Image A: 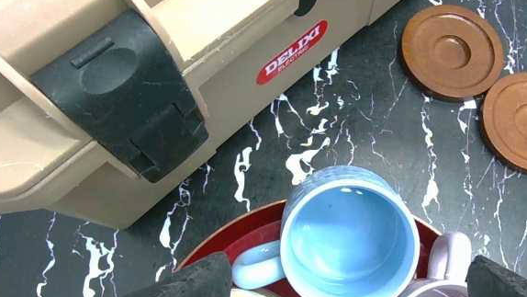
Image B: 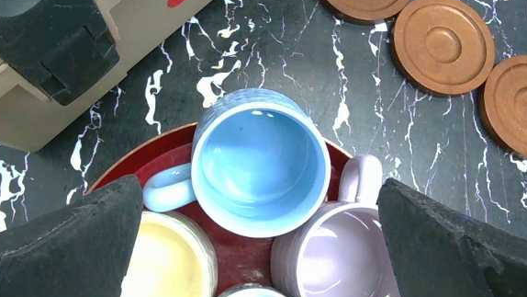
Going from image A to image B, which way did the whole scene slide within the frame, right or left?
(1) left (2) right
1
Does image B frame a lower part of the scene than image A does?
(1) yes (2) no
1
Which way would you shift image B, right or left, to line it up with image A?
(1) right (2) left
1
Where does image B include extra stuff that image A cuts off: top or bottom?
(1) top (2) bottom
2
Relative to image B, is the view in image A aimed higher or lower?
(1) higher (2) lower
1
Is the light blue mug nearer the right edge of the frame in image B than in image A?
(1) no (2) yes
1
